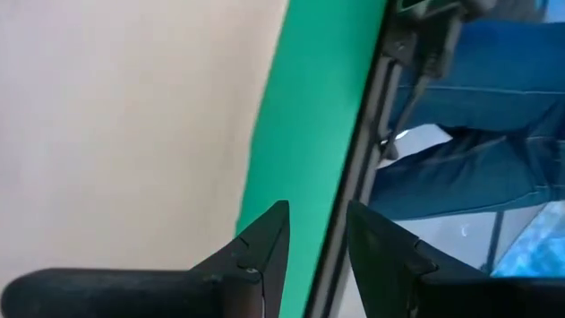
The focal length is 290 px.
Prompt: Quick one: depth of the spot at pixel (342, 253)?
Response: 0.171 m

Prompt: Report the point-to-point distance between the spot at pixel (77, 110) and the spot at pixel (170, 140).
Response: 0.040 m

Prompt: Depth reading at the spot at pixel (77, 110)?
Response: 0.124 m

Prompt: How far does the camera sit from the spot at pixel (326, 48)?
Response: 0.161 m

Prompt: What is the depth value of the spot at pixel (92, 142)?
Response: 0.127 m

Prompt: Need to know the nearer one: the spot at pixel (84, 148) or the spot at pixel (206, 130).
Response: The spot at pixel (84, 148)

